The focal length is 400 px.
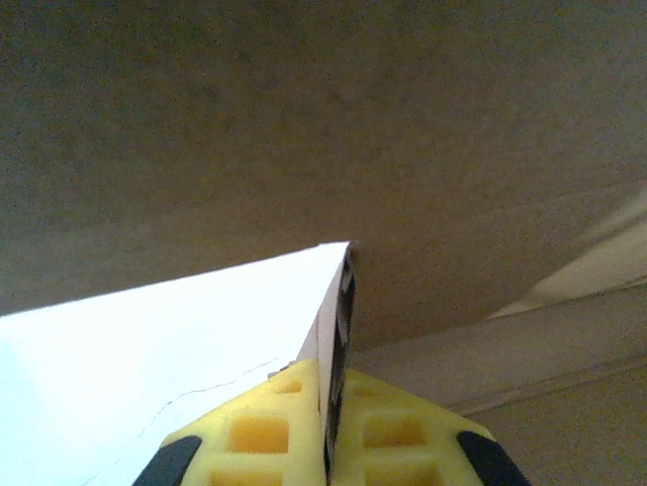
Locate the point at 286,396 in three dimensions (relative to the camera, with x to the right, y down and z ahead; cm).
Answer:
(-0.7, 3.0, 7.7)

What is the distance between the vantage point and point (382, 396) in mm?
76

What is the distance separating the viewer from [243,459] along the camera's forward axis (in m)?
0.058

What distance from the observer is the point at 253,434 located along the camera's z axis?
7.0 cm

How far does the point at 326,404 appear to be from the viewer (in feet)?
0.233

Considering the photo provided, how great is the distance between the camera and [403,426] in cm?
7.1

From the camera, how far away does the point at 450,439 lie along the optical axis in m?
0.061

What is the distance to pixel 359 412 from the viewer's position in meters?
0.071

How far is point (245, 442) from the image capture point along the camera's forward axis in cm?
6.8

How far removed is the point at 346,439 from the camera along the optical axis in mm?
62

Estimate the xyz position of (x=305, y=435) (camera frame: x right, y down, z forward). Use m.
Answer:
(-0.003, 0.031, 0.063)

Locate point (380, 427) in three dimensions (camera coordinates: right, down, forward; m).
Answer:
(0.010, 0.033, 0.071)

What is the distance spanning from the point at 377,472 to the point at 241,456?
2.0 centimetres
